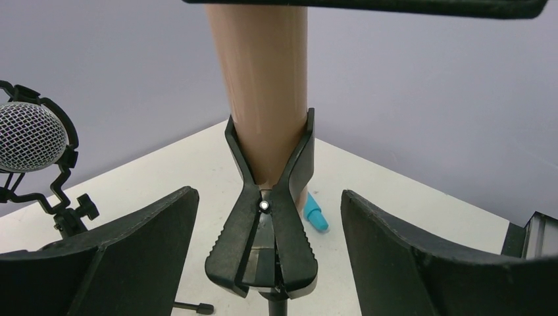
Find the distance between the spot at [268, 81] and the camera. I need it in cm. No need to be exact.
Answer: About 10 cm.
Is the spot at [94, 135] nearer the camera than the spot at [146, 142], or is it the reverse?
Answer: The spot at [94, 135].
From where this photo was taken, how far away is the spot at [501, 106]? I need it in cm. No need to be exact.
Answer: About 51 cm.
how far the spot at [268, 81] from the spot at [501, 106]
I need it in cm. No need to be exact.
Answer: About 58 cm.
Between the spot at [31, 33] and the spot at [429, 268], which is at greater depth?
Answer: The spot at [31, 33].
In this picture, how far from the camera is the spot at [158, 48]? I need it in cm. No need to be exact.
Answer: About 62 cm.
